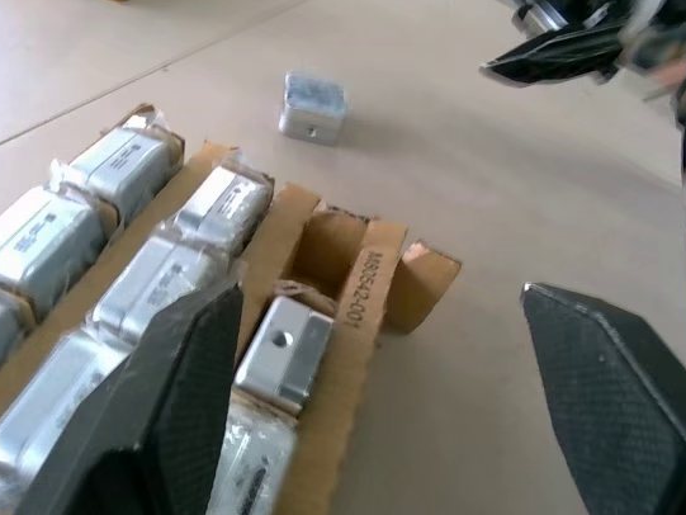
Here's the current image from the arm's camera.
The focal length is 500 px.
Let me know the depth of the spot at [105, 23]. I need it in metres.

approx. 0.339 m

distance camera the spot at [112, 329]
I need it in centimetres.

approx. 14.8 cm

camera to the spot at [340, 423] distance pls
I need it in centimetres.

approx. 16.3 cm

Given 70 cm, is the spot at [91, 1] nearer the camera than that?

yes

